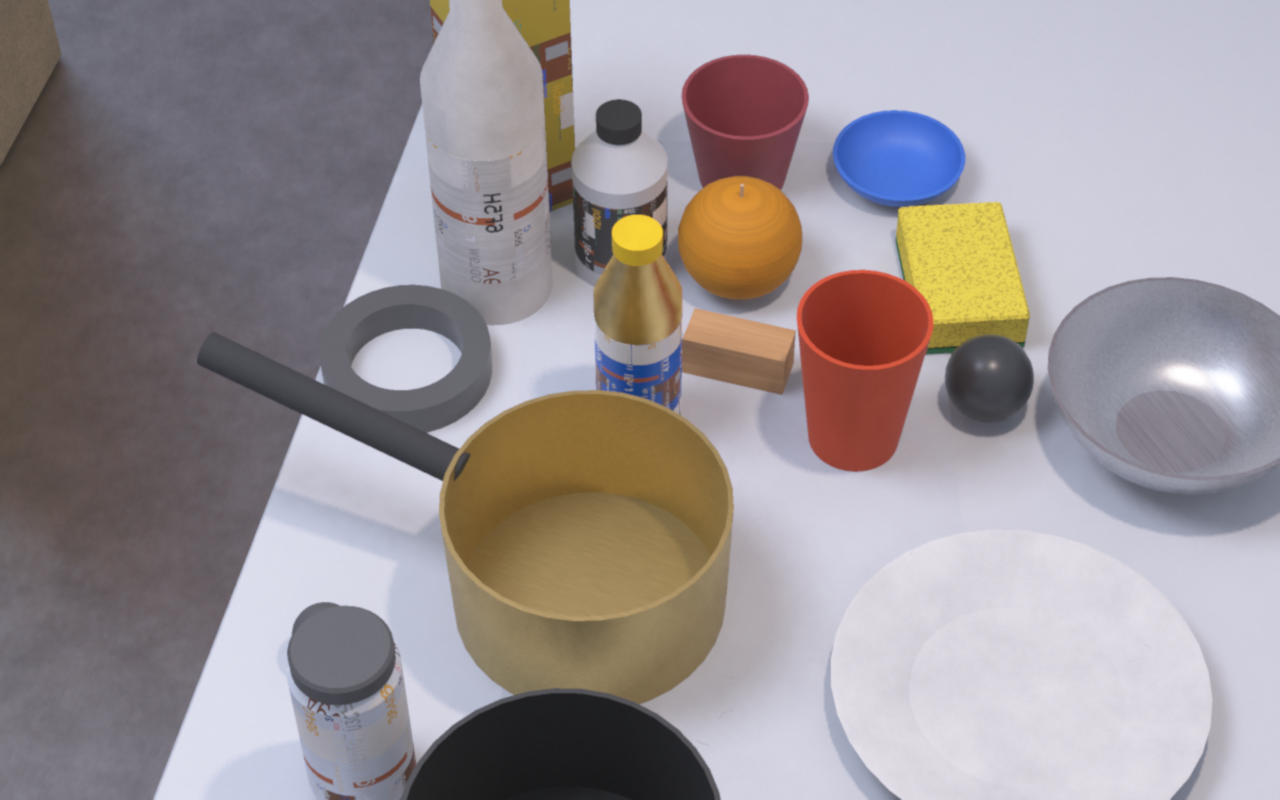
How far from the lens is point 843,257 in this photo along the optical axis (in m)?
1.60

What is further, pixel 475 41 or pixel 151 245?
pixel 151 245

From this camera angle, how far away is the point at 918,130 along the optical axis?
166.3 cm

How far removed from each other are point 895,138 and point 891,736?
1.667 feet

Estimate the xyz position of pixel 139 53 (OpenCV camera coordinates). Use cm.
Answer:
(-64.7, -44.8, 300.6)

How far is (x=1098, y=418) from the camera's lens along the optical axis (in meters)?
1.50

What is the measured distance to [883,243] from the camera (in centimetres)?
160.9

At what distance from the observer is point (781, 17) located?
1769 millimetres

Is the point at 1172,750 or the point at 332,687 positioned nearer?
the point at 332,687

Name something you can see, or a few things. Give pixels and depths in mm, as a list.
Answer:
- pot (557, 528): 1441 mm

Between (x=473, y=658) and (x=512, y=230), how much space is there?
28.9cm

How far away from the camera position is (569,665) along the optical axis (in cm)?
131.9

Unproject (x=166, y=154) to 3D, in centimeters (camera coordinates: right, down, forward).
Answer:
(-58.6, -30.4, 288.0)

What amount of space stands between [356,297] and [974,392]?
424 millimetres

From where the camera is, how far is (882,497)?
57.52 inches

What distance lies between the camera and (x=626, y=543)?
1.43 m

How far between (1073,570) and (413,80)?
5.692ft
